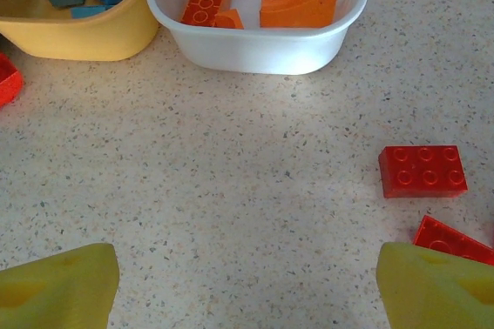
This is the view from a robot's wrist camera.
- how far ahead along the gripper direction is the white tray at (257,52)
(Unit: m)
- 0.183 metres
- How much should the hand move in the plane perpendicular to the gripper's axis to point right at the white tray at (257,52)? (Unit: m)
- right by 0.010 metres, then up by 0.015 metres
